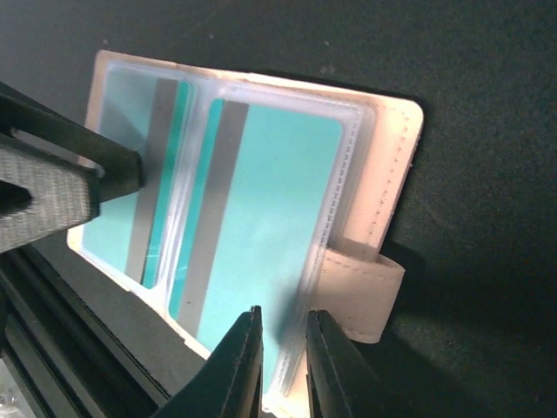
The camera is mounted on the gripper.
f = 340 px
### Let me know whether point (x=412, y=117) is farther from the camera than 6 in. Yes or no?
No.

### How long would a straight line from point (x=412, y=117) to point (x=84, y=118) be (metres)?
About 0.172 m.

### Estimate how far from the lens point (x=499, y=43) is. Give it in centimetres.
About 7.9 cm.

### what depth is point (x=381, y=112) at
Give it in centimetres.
About 9.2 cm.

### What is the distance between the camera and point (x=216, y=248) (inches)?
About 4.7 in.

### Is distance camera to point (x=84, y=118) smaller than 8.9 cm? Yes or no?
No.

